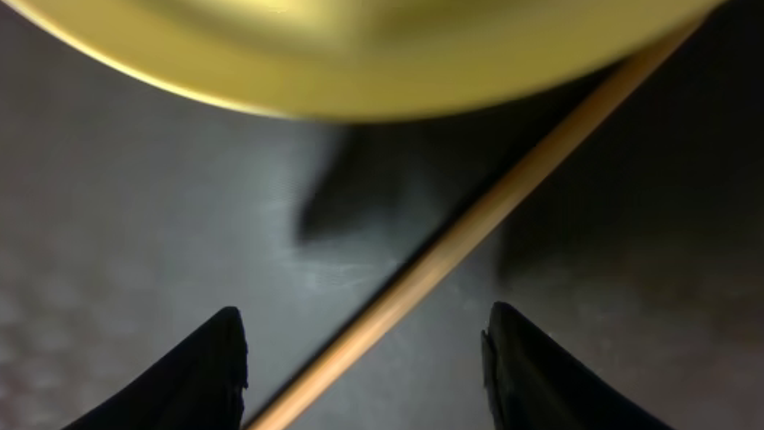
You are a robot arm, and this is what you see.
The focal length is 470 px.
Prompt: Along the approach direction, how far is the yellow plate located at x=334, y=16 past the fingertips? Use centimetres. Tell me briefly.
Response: 2.7 centimeters more.

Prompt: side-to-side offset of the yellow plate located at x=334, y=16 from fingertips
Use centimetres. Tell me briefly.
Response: 0.5 centimeters left.

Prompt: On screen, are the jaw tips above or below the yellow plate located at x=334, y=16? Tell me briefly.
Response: In the picture, the jaw tips are below the yellow plate located at x=334, y=16.

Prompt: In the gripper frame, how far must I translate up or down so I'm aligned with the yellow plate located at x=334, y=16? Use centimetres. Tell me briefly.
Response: 6.0 centimeters up in the tool frame.

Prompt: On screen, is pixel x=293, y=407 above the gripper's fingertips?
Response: No.

